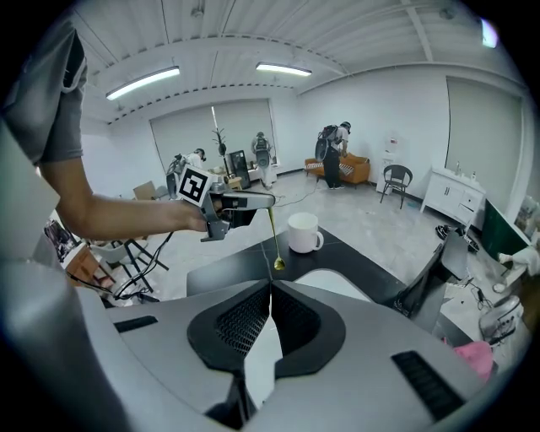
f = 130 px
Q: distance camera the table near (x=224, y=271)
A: The camera sees the table near (x=224, y=271) at a depth of 33.7 centimeters.
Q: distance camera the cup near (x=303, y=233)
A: The camera sees the cup near (x=303, y=233) at a depth of 31.7 centimeters.
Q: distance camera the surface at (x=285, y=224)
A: The camera sees the surface at (x=285, y=224) at a depth of 177.5 centimeters.
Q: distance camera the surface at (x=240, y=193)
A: The camera sees the surface at (x=240, y=193) at a depth of 25.2 centimeters.
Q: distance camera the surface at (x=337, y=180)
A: The camera sees the surface at (x=337, y=180) at a depth of 257.2 centimeters.
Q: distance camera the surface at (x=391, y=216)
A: The camera sees the surface at (x=391, y=216) at a depth of 155.7 centimeters.
